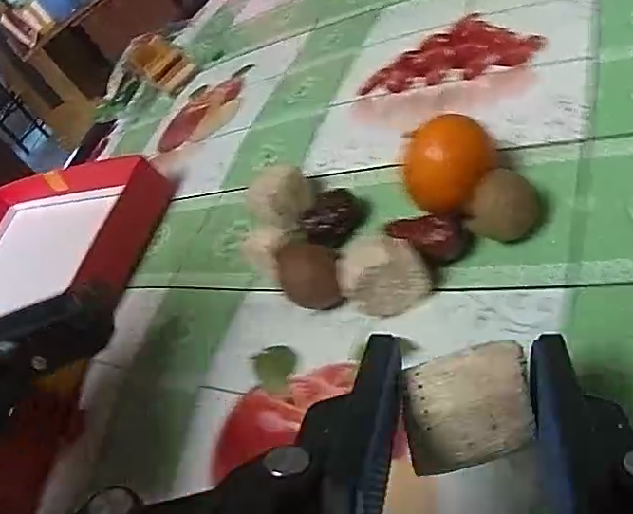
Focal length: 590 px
What's the distance from my viewpoint to point x=464, y=100?
[a] 23.4 centimetres
[b] 45.2 centimetres
[c] 6.3 centimetres
[d] 12.1 centimetres

a

Estimate the camera's range to point x=497, y=332.
[a] 16.2 centimetres
[b] 9.1 centimetres

a

Note to self: check how much farther point x=124, y=169 is from the camera than point x=356, y=321.
[a] 23.2 centimetres
[b] 15.0 centimetres
[c] 35.9 centimetres
[d] 55.6 centimetres

b

How far apart, point to point, are point x=464, y=100 and point x=620, y=284?
[a] 6.0 centimetres
[b] 8.4 centimetres
[c] 11.8 centimetres

c

I'm checking: point x=7, y=117 further than 600 centimetres from the camera?
[a] No
[b] Yes

a

Camera-to-point x=268, y=339 range?
[a] 15.4 centimetres
[b] 10.9 centimetres
[c] 21.8 centimetres

c

